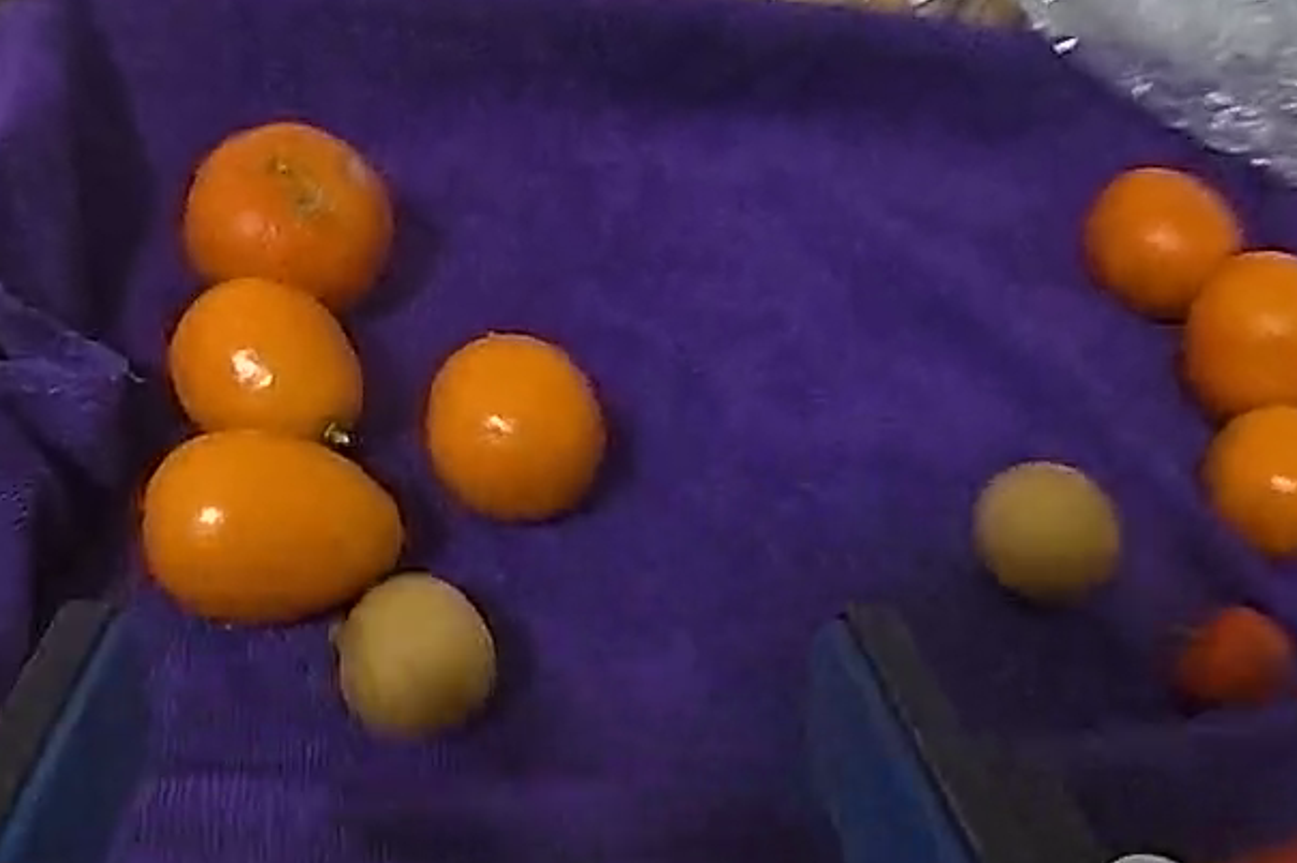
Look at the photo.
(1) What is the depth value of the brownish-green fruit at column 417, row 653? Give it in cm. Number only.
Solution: 19.7
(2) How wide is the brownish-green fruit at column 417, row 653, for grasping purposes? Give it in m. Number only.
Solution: 0.025
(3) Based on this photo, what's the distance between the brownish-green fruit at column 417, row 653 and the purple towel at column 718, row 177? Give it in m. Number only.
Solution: 0.164
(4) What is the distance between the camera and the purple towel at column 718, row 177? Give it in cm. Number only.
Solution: 32.0
